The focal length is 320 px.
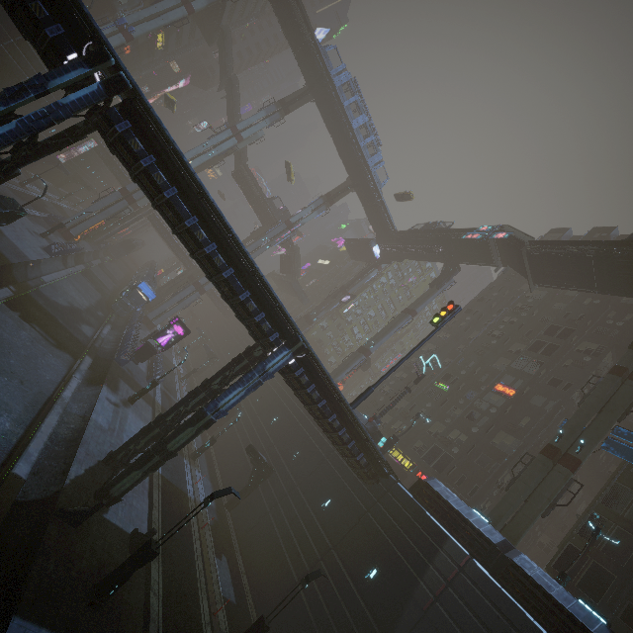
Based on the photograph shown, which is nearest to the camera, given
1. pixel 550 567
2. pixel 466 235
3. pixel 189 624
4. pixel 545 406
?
pixel 189 624

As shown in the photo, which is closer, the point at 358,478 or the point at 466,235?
the point at 358,478

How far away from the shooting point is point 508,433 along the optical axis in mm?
32156

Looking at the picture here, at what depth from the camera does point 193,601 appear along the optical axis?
611 inches

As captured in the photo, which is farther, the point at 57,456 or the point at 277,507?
the point at 277,507

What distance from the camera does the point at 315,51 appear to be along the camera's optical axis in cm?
4394

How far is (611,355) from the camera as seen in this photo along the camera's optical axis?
3462 cm

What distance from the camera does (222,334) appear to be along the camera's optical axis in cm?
6462

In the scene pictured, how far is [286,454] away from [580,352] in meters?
34.1

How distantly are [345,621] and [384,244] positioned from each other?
172ft

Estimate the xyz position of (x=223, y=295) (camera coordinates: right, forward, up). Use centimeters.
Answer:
(-475, 1608, 108)

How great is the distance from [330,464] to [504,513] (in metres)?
12.4

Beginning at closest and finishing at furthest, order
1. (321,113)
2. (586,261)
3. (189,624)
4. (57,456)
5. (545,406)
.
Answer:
(189,624), (57,456), (586,261), (545,406), (321,113)

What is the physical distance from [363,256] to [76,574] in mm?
64467

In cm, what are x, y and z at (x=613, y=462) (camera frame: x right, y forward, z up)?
(3378, 3597, -1658)

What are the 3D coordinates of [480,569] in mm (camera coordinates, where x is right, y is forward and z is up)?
(8323, 16094, -12850)

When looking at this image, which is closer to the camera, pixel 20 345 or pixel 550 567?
pixel 20 345

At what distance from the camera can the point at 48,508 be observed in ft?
40.5

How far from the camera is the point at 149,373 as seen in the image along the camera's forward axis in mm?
32812

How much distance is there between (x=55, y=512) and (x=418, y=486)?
64.7 ft

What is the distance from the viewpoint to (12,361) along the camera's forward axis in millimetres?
17891

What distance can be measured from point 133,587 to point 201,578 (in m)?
5.58

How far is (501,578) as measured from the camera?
52.5 feet
